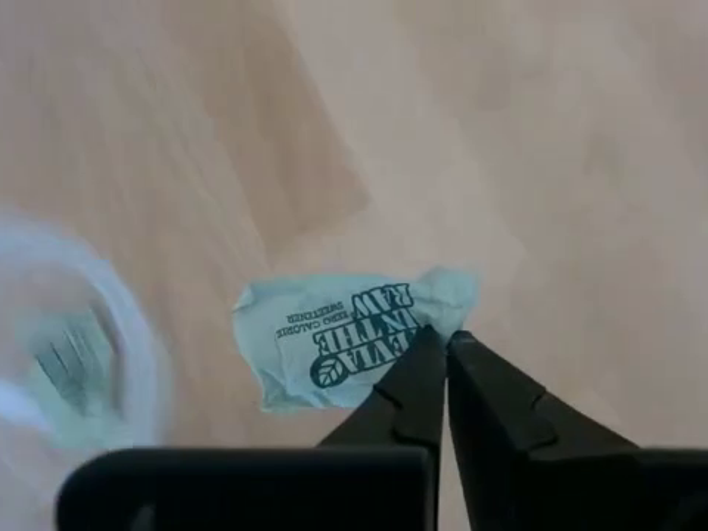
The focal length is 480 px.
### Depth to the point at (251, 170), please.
21 cm

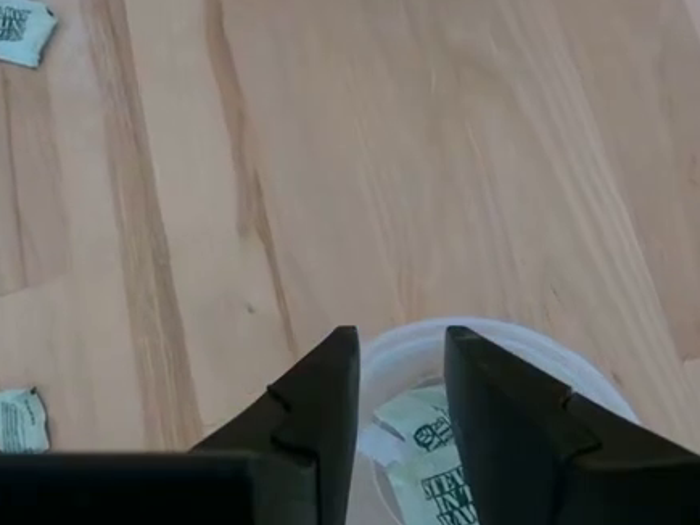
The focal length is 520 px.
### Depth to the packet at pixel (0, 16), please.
26 cm

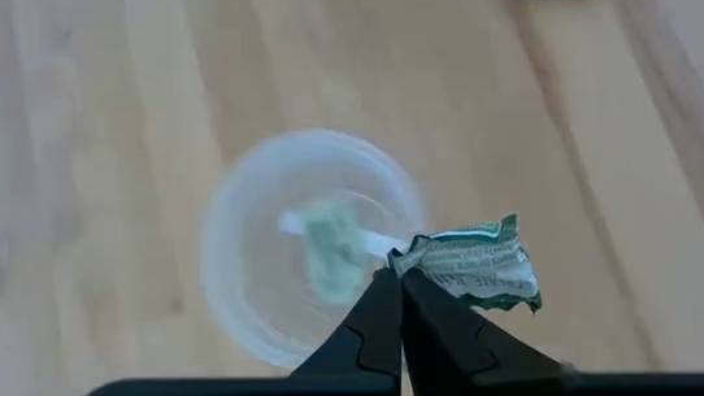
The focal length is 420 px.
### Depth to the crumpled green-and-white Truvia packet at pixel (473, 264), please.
11 cm

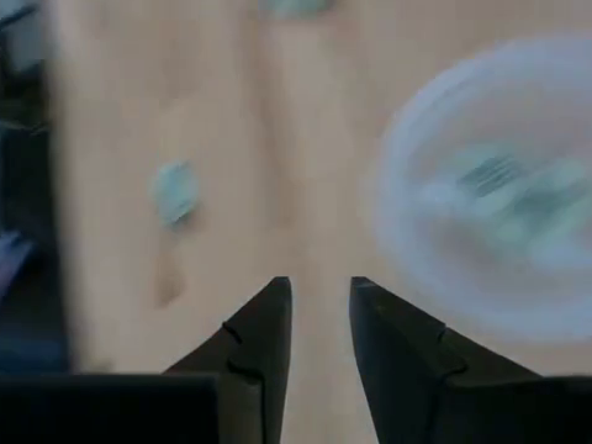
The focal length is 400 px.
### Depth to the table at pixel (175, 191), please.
25 cm

